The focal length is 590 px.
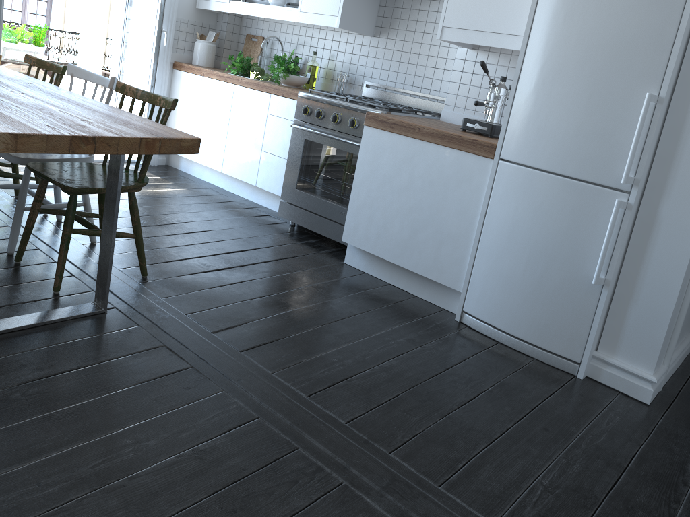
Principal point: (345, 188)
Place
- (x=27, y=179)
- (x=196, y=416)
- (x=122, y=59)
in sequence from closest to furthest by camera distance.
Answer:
(x=196, y=416) < (x=27, y=179) < (x=122, y=59)

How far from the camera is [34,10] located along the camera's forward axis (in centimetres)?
1180

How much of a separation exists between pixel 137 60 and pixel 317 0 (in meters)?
12.2

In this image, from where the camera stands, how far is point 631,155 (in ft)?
7.60

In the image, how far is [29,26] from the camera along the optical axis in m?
11.1

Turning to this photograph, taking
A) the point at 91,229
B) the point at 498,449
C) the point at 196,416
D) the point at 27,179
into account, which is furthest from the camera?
the point at 27,179

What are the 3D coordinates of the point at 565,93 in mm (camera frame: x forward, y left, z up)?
(2492, -927, 398)

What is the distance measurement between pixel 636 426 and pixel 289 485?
140 centimetres

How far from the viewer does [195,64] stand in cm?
486

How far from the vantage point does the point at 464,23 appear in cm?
316

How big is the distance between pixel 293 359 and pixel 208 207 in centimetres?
204

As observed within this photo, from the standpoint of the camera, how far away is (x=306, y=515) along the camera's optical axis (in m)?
1.47

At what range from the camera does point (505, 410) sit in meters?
2.14

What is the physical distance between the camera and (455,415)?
6.72 feet

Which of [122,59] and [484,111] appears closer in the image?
[484,111]

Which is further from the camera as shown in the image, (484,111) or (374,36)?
(374,36)

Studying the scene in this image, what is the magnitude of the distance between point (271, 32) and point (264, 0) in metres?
0.39

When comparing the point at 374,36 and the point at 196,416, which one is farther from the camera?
the point at 374,36

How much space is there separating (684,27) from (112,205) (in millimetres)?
2246

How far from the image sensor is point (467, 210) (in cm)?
283

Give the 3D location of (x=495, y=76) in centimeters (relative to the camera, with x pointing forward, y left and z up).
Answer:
(346, -88, 65)

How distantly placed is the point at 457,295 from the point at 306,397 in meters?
1.20

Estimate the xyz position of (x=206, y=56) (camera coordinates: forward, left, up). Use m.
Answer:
(4.84, 1.13, 1.07)
